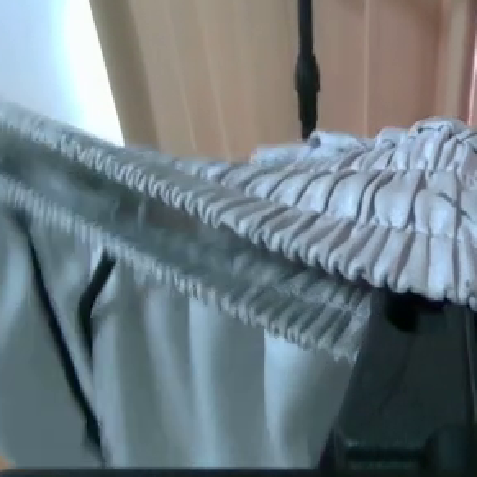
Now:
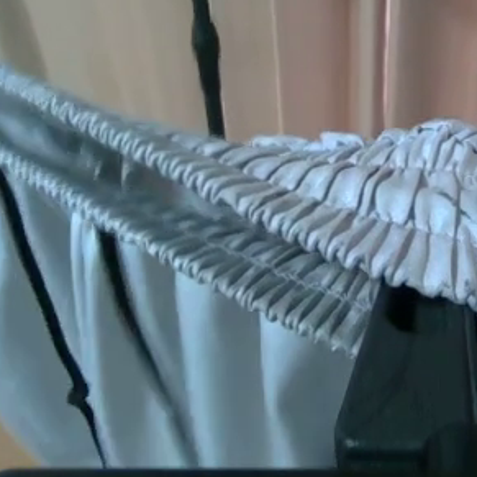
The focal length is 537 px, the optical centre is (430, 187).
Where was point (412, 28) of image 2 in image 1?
out of view
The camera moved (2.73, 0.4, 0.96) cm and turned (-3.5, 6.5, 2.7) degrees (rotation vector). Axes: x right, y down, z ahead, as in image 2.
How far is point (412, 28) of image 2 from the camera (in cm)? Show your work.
In image 1: out of view, so can't triangulate
Depth by eye ≈ 70.3 cm
